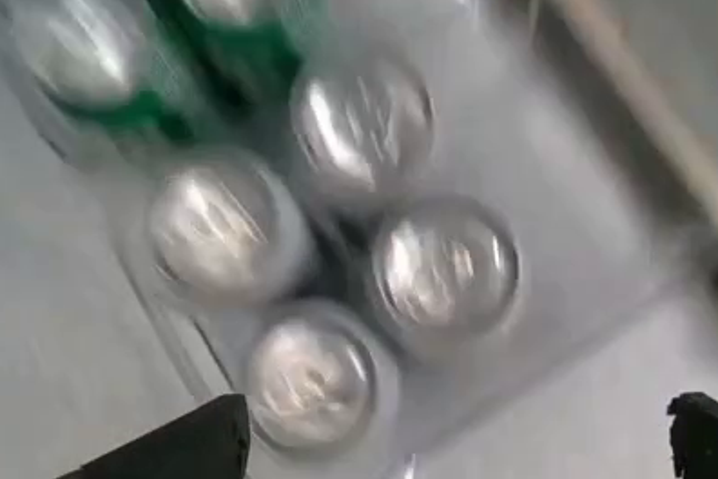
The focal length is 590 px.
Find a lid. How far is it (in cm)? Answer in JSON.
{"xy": [363, 109], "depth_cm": 21.9}
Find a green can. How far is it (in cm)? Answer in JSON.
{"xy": [104, 58], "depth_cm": 23.8}
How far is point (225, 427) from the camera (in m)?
0.095
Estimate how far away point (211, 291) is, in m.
0.225
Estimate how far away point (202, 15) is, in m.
0.259
